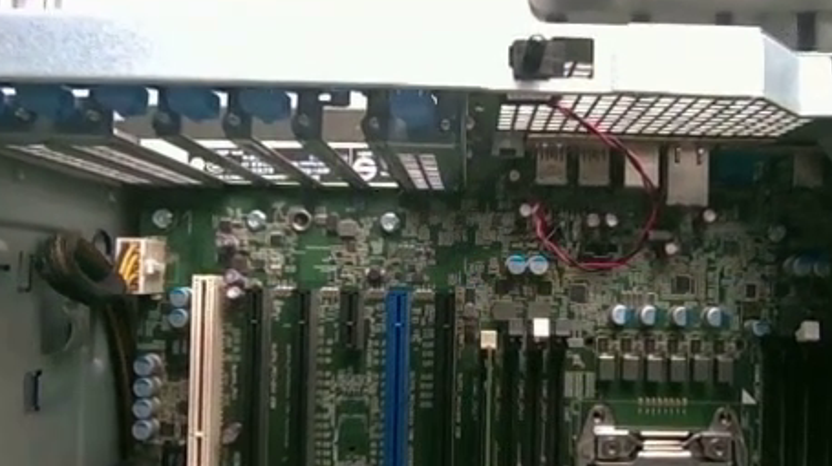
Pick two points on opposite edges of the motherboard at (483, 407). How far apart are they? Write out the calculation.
Real size ≈ 27.4 cm
Endpoints: (136, 436), (761, 385)
Size in the image = √((761 - 136)² + (436 - 385)²) = 627 px
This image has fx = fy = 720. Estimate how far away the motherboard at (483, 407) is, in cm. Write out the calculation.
Depth = focal length × real size / size in the image = 720 × 27.4 / 627 = 31.5 cm
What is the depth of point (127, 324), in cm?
31.0
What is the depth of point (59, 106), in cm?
20.2
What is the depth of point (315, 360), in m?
0.316
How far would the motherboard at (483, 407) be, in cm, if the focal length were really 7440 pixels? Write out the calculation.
Depth = focal length × real size / size in the image = 7440 × 27.4 / 627 = 325.1 cm
